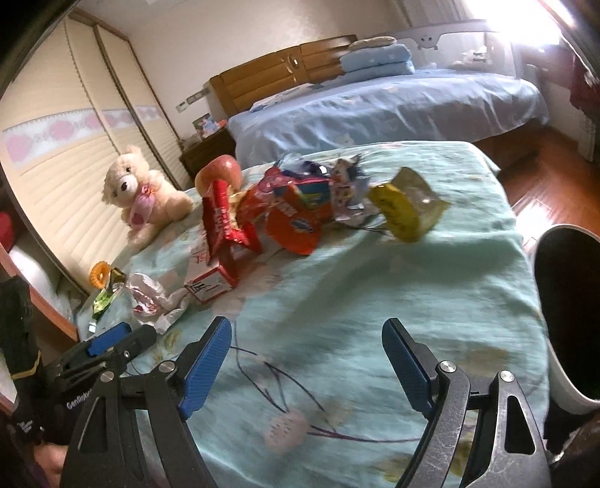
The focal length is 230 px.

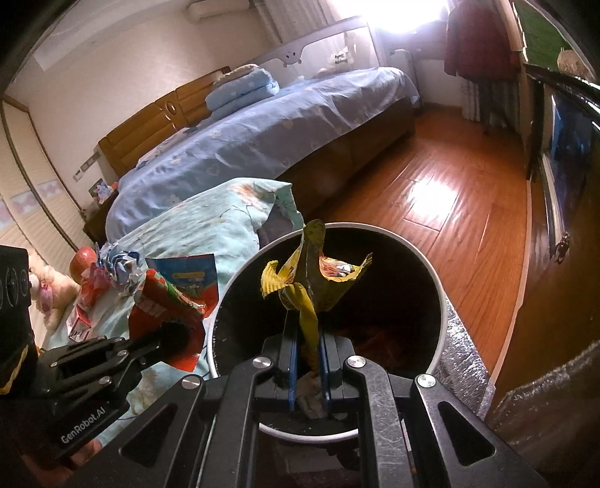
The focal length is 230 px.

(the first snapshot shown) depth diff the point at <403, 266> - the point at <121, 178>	-17 cm
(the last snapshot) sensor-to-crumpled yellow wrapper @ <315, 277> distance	11 cm
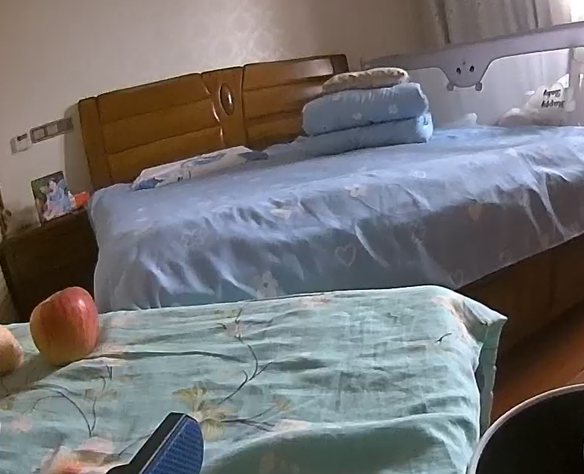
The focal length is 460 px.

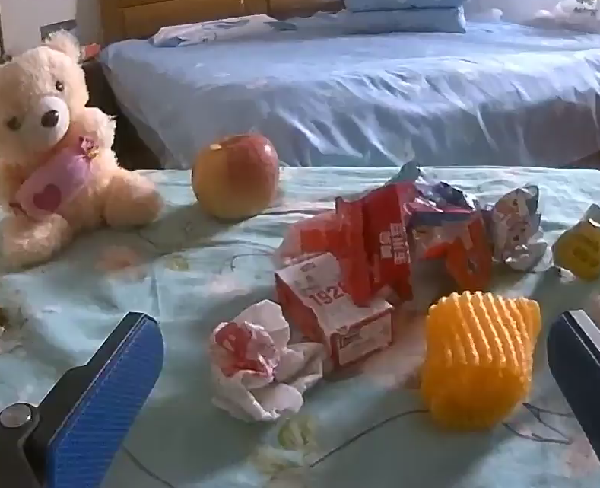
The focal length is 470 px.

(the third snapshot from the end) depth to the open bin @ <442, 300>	15 cm
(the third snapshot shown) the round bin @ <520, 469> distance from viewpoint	28 cm
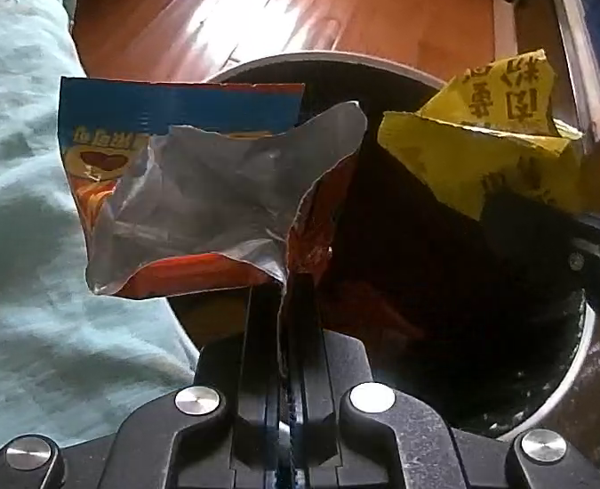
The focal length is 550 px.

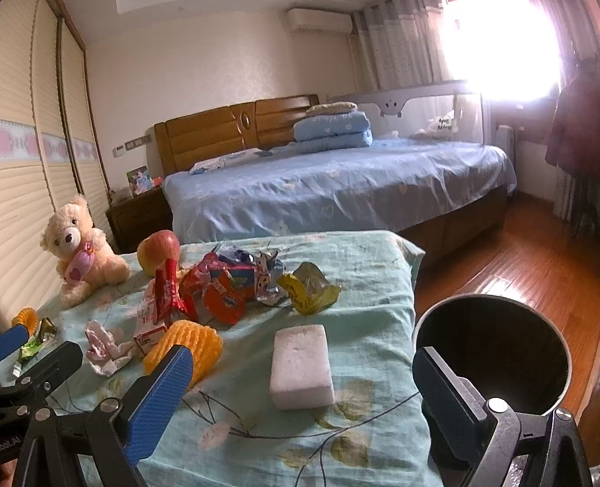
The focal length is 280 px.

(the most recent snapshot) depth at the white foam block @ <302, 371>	20 cm
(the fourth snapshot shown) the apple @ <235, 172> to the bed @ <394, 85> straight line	41 cm
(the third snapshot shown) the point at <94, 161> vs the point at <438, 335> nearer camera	the point at <438, 335>
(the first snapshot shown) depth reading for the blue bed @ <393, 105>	49 cm
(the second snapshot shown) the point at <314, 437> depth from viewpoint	11 cm
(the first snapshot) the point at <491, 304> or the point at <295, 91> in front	the point at <491, 304>
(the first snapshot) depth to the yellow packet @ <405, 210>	15 cm
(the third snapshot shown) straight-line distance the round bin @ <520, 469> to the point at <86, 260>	221 cm
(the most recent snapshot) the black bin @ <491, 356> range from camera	29 cm
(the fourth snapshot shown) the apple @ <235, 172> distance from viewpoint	45 cm
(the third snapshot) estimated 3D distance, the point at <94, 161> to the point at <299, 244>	204 cm
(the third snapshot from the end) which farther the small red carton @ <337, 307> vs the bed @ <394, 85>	the bed
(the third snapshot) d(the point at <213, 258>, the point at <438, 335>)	40 cm
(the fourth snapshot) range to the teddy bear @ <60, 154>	41 cm
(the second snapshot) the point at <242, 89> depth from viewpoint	132 cm
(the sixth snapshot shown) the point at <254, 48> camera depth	240 cm
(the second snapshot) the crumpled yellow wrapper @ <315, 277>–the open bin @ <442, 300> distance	10 cm
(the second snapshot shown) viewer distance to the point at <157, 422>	4 cm
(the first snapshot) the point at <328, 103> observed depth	52 cm
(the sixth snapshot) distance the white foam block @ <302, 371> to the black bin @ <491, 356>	29 cm
